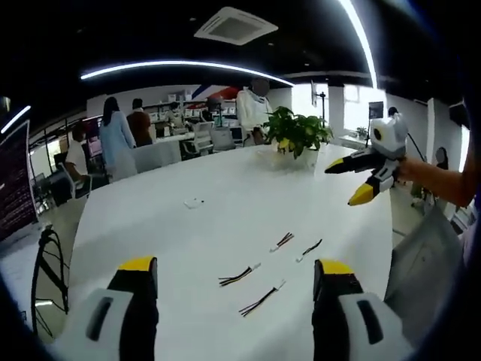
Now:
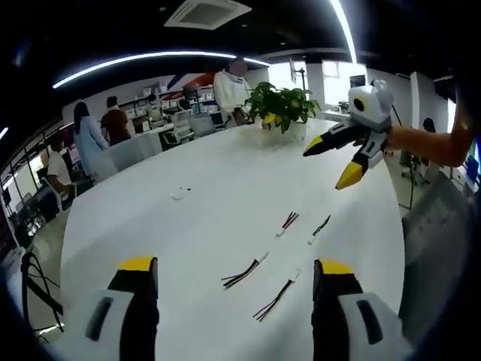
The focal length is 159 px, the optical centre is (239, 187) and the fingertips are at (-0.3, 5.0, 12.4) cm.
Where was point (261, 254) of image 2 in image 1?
[254, 263]
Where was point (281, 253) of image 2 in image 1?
[272, 265]
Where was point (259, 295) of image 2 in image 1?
[247, 296]
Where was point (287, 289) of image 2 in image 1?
[271, 295]
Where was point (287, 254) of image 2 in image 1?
[276, 267]
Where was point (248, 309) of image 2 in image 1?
[236, 305]
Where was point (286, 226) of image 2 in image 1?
[281, 243]
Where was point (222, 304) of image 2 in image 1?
[215, 299]
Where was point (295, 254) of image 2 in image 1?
[284, 268]
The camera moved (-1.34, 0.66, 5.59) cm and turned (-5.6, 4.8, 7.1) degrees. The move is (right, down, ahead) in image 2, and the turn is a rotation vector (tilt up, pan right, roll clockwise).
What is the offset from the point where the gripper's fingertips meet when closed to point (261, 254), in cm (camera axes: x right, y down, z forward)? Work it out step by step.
Match in image 1: (254, 263)
Lens distortion: too large to triangulate
Depth ≈ 25.3 cm
Right of the camera ≈ 3.8 cm
Down from the camera ≈ 11.6 cm
From the fingertips = (right, down, depth) - fingertips = (3.8, 11.6, 25.3) - (-0.3, 5.0, 12.4) = (4.1, 6.6, 12.9) cm
If I closed now, would that point be between the fingertips? no
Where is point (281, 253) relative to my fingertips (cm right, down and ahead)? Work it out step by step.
Match in image 1: (272, 265)
Lens distortion: too large to triangulate
Depth ≈ 24.9 cm
Right of the camera ≈ 7.3 cm
Down from the camera ≈ 11.5 cm
From the fingertips = (right, down, depth) - fingertips = (7.3, 11.5, 24.9) - (-0.3, 5.0, 12.4) = (7.6, 6.5, 12.5) cm
If I closed now, would that point be between the fingertips? no
